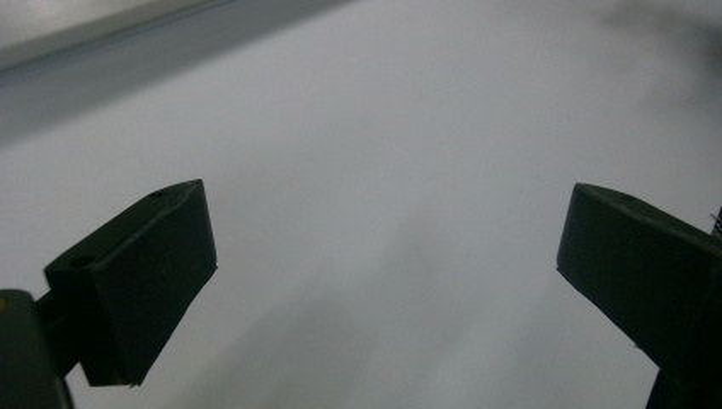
How far is pixel <271, 357> from pixel <43, 46>? [centimetres] Roughly is fine. Leave out the unit. -> 19
Check whether the distance from the camera to pixel <269, 149> exceeds 10 cm. -> yep
What distance separates pixel <271, 357> from the camera? [centimetres] Roughly is fine. Leave out the unit. -> 12
Depth reading at pixel <43, 46>? [centimetres] Roughly is fine. Leave out the unit. -> 18
Does pixel <57, 89> sit beyond the 30 cm mark from the camera? -> nope
Can you see whether pixel <464, 273> or pixel <34, 38> is farther from the camera? -> pixel <34, 38>
Report the depth value at pixel <137, 99>. [centimetres] Roughly is fine. Leave out the unit. -> 18
